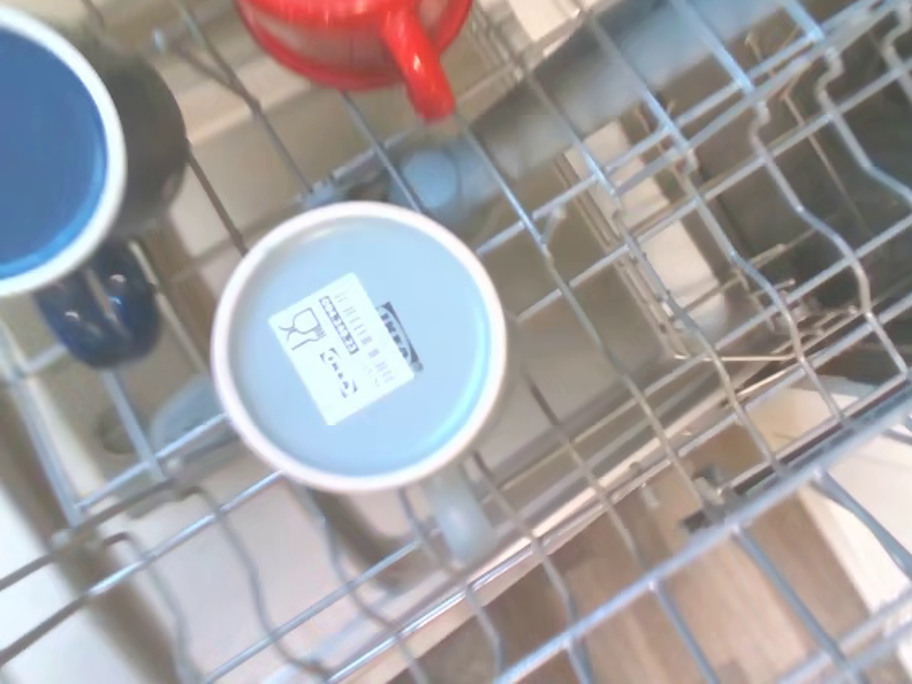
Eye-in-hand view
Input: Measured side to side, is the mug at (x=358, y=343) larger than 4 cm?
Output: Yes
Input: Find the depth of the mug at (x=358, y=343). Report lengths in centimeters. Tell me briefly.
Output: The mug at (x=358, y=343) appears at a camera distance of 25.4 cm.
